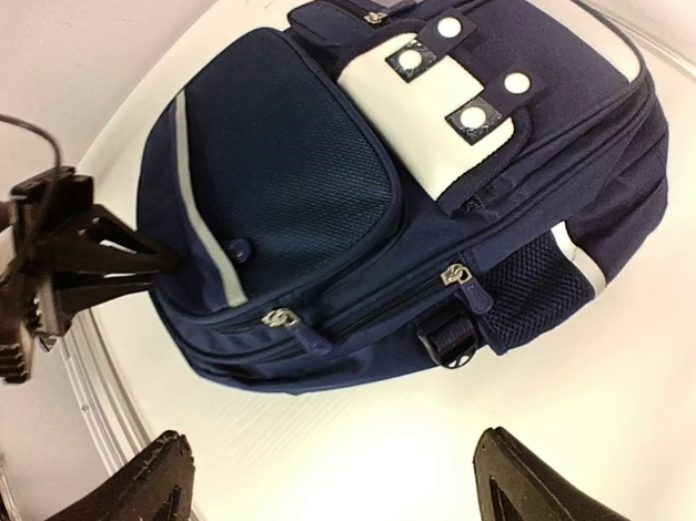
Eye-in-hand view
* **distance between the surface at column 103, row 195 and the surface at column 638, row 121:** 0.664 m
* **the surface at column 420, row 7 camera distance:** 0.219 m
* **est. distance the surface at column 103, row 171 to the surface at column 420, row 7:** 0.568 m
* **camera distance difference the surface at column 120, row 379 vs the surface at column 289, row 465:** 0.102 m
